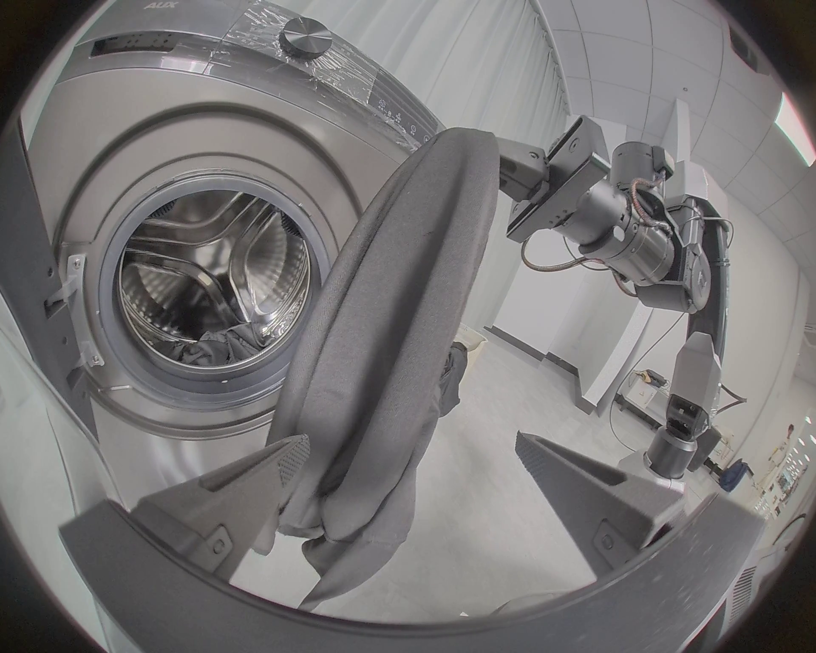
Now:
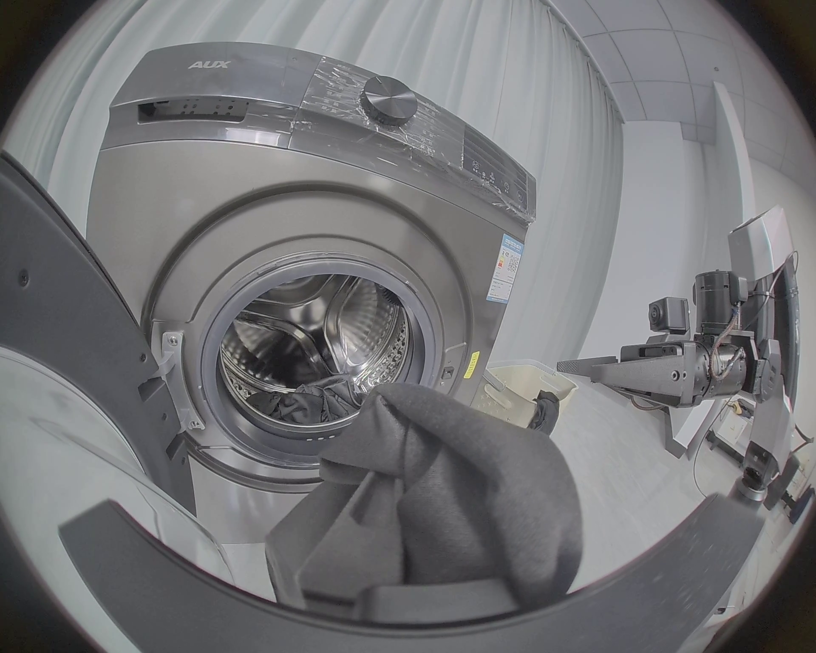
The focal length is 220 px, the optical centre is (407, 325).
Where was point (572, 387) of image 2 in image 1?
[482, 340]
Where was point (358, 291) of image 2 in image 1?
[270, 235]
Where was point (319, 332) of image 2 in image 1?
[225, 276]
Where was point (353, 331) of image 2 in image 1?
[263, 280]
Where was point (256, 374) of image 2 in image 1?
[163, 327]
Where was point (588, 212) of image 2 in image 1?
hidden
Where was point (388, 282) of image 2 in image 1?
[282, 203]
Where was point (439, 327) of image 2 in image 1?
[336, 256]
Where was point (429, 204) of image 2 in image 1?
[329, 132]
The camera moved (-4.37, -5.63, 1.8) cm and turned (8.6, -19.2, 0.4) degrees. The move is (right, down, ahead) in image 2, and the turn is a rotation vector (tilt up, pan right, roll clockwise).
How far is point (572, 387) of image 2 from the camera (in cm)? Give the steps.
In image 1: (482, 340)
Lens distortion: too large to triangulate
Estimated depth ≈ 73.1 cm
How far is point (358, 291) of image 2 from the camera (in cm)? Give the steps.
In image 1: (270, 235)
Lens distortion: too large to triangulate
Estimated depth ≈ 56.0 cm
